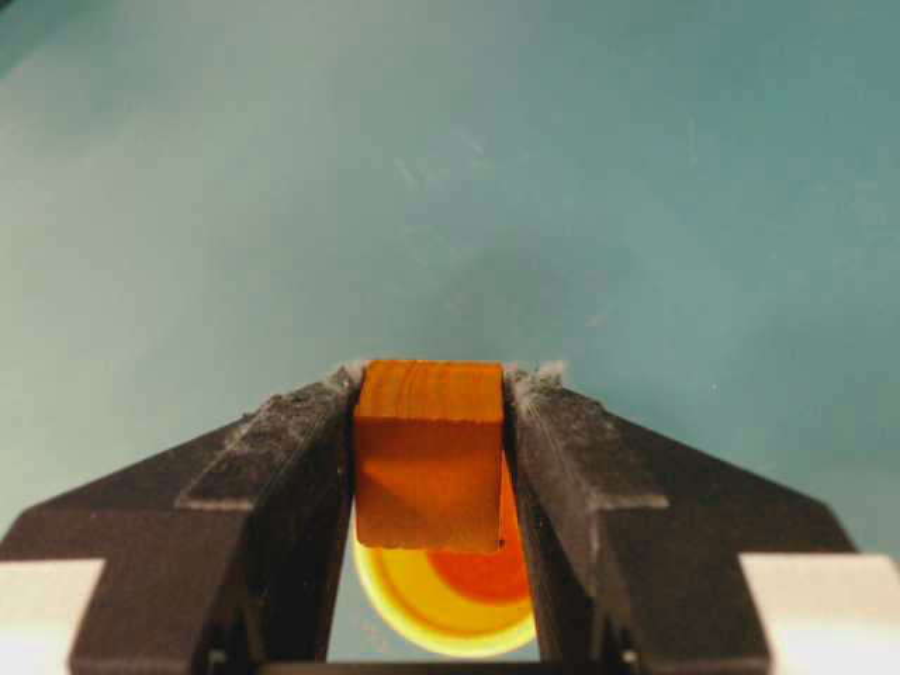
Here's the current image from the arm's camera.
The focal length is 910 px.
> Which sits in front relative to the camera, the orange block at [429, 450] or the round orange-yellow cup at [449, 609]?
The orange block.
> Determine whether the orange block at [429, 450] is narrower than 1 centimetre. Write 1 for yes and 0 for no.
0
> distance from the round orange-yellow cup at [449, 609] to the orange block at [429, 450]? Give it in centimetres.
10.9 centimetres.
